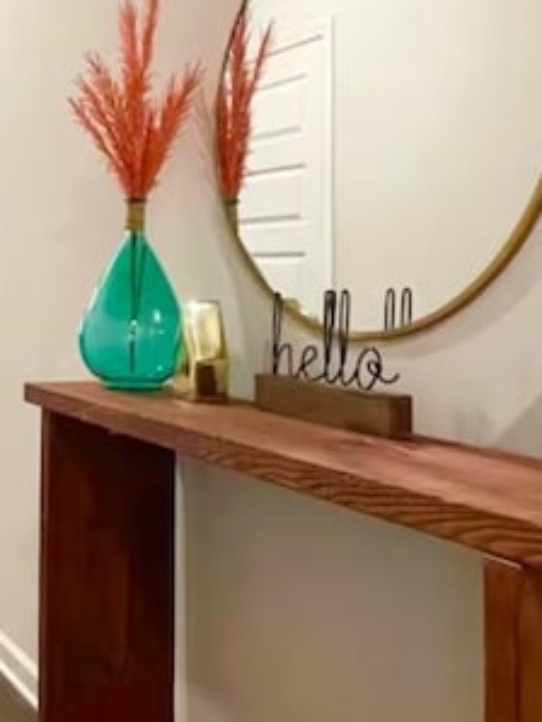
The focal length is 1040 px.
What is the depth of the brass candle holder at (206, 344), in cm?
168.3
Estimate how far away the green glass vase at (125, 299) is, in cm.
175.0
